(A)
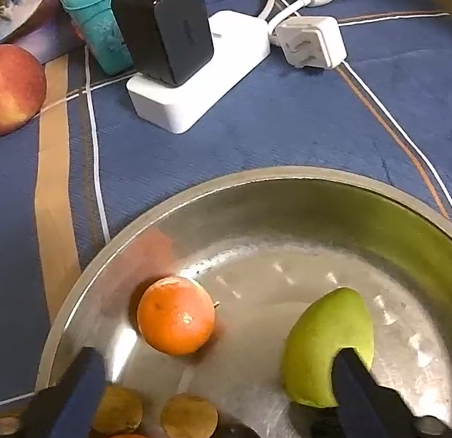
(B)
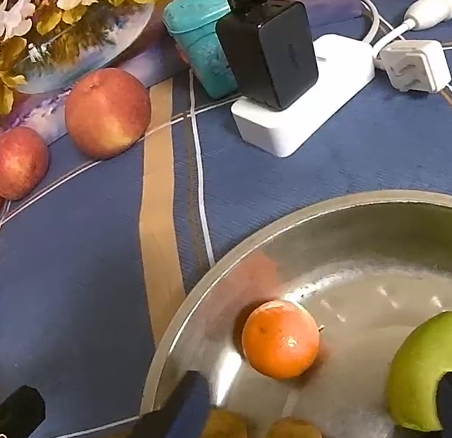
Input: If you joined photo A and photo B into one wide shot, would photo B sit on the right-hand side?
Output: no
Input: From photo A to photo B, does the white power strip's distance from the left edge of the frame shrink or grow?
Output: grow
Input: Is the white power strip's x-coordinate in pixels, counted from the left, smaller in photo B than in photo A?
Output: no
